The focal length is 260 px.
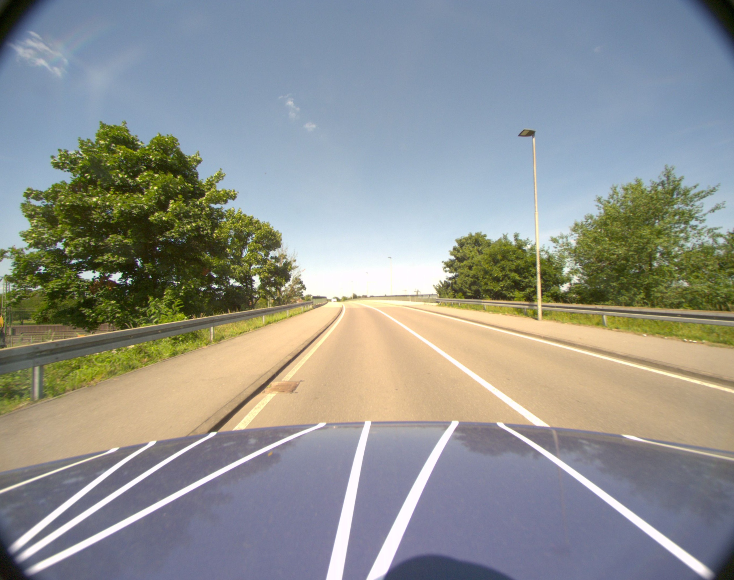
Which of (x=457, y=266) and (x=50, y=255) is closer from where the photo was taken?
(x=50, y=255)

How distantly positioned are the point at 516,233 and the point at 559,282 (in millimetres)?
4418

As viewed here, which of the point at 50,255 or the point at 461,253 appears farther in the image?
the point at 461,253

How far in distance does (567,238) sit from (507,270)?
17.4 ft

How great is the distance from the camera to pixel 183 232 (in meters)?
10.1

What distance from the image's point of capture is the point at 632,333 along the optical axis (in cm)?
798

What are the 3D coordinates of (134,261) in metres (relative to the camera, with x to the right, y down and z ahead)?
(-10.27, -1.38, 11.30)

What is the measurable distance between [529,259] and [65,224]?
24.2 metres

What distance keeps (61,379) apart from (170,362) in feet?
5.12

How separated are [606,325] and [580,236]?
220 inches

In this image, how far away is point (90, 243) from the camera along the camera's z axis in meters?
9.84

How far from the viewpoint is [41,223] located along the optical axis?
10.1 m

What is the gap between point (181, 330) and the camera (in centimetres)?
623

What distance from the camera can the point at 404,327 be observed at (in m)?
11.6

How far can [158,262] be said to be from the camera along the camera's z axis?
1141 cm

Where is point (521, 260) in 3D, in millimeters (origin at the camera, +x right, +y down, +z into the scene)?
(10724, -2284, 18106)

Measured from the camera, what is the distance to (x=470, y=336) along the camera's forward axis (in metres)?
9.19

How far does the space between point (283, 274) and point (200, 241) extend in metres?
10.8

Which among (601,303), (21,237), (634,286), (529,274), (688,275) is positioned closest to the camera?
(21,237)

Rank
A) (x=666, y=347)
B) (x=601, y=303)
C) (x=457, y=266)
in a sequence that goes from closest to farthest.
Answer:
(x=666, y=347) → (x=601, y=303) → (x=457, y=266)

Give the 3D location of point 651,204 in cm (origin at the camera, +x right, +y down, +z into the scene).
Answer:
(943, -294, 858)

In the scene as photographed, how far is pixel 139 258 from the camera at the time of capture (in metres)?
11.2
